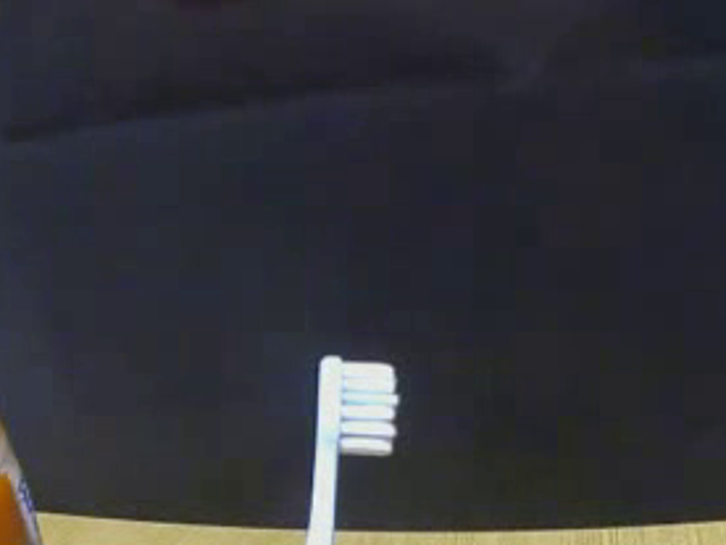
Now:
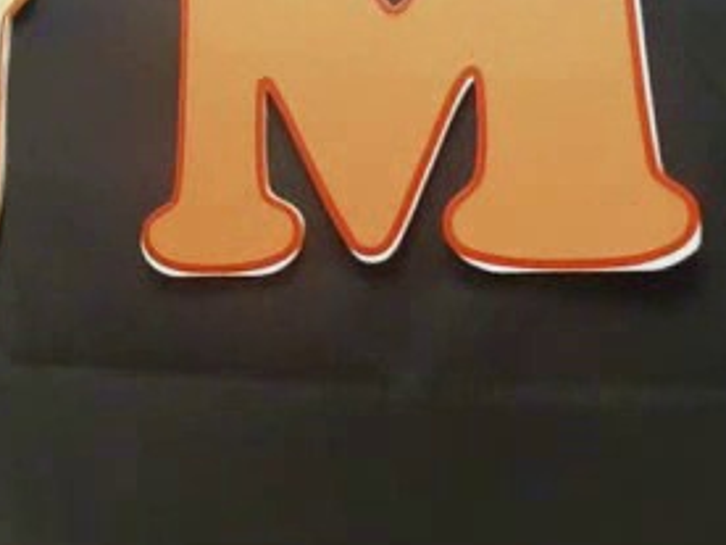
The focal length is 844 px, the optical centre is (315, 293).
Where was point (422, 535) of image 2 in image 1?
[571, 273]
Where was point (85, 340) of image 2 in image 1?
[95, 92]
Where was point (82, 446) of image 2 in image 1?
[115, 227]
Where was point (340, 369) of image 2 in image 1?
[441, 71]
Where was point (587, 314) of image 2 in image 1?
out of view
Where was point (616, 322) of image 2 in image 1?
out of view
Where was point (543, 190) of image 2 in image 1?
out of view
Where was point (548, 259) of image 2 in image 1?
out of view
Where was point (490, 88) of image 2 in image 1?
out of view
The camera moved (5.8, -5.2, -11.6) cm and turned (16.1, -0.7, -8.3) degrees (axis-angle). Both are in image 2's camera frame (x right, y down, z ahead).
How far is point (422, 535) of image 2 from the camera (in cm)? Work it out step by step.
In image 1: (571, 273)
Lens distortion: too large to triangulate
Estimated depth ≈ 50.9 cm
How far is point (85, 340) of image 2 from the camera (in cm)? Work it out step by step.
In image 1: (95, 92)
Lens distortion: too large to triangulate
Estimated depth ≈ 59.6 cm
